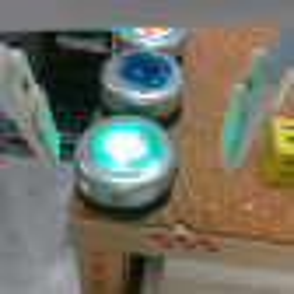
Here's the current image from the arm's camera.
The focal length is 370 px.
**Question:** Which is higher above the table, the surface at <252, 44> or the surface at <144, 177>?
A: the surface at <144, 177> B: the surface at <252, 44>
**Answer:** A: the surface at <144, 177>

